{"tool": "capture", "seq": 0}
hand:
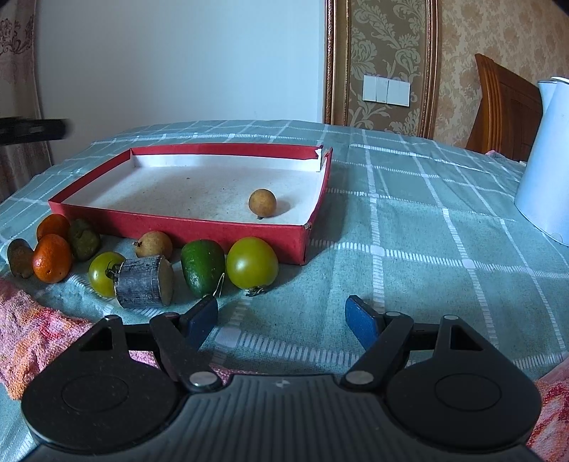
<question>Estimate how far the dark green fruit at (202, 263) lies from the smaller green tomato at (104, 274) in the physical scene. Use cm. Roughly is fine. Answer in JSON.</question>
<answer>{"answer_cm": 7}</answer>
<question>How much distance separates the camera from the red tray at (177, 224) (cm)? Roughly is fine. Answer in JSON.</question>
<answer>{"answer_cm": 19}</answer>
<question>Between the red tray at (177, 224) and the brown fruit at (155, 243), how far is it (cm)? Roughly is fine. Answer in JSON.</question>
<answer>{"answer_cm": 2}</answer>
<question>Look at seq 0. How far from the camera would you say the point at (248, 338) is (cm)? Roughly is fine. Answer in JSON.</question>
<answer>{"answer_cm": 14}</answer>
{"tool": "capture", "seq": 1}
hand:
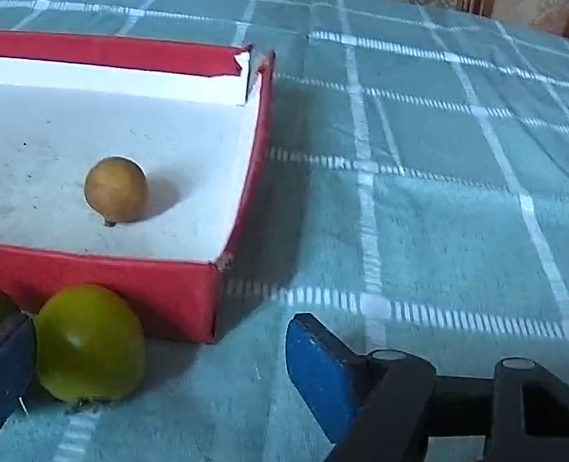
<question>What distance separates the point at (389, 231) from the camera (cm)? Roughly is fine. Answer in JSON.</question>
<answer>{"answer_cm": 26}</answer>
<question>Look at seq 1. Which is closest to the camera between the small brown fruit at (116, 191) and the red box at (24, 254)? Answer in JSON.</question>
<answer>{"answer": "red box"}</answer>
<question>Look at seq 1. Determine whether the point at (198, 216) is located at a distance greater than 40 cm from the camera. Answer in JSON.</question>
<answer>{"answer": false}</answer>
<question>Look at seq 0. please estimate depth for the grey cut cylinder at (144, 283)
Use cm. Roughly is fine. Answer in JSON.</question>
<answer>{"answer_cm": 14}</answer>
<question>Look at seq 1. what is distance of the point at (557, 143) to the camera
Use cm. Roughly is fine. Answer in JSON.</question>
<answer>{"answer_cm": 37}</answer>
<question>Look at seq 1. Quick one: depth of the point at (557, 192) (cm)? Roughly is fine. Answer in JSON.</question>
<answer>{"answer_cm": 32}</answer>
